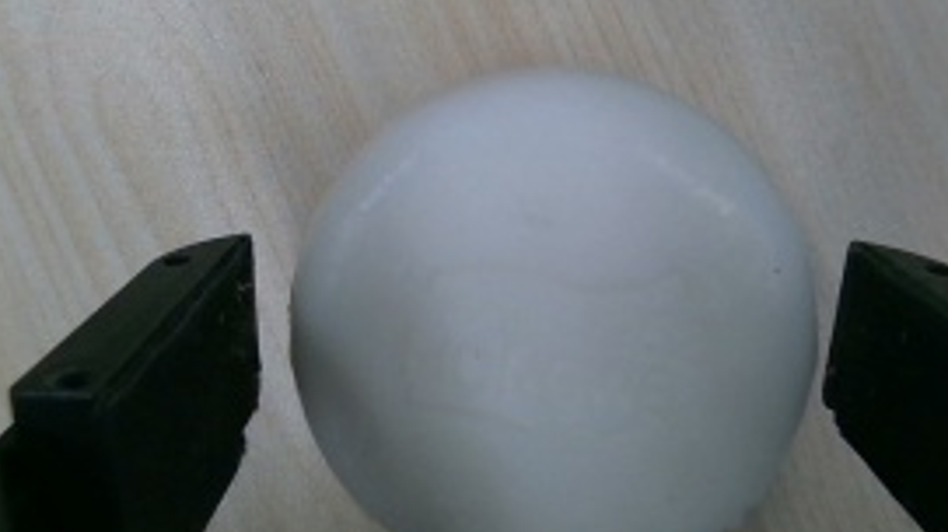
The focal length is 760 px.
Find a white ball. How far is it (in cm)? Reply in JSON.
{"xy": [554, 295], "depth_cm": 8.9}
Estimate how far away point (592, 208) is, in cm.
8.8
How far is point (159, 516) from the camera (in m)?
0.069
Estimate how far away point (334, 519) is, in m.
0.129
